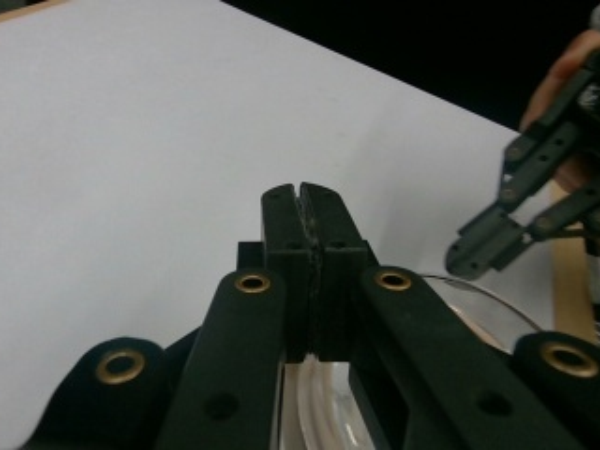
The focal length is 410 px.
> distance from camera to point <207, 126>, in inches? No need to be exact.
It's 13 in away.
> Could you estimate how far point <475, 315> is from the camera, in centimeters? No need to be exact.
Roughly 27 cm from the viewpoint.
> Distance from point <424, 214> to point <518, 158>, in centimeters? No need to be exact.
Just about 12 cm.
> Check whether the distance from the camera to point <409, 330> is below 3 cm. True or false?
false
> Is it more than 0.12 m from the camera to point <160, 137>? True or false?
true
